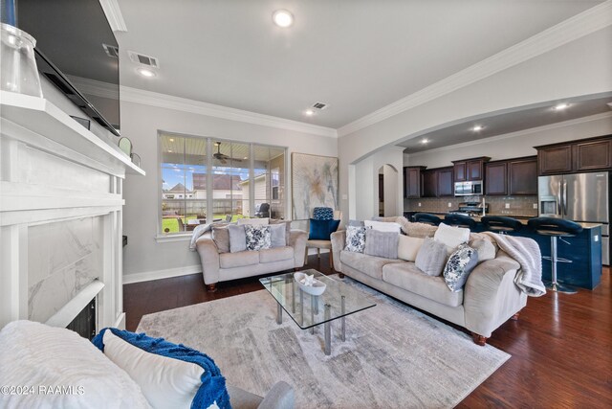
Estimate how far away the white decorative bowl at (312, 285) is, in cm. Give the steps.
Edges: (294, 273), (323, 293)
True size ≈ 31.0 cm
Size in pixels = √((323 − 294)² + (293 − 273)²) = 35 px
Focal length ≈ 230 px
Distance from the camera = focal length × true size / size in pixels = 230 × 31.0 / 35 = 203.7 cm
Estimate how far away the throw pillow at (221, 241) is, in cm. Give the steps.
Edges: (219, 226), (222, 253)
True size ≈ 39.1 cm
Size in pixels = √((222 − 219)² + (253 − 226)²) = 27 px
Distance from the camera = focal length × true size / size in pixels = 230 × 39.1 / 27 = 333.1 cm
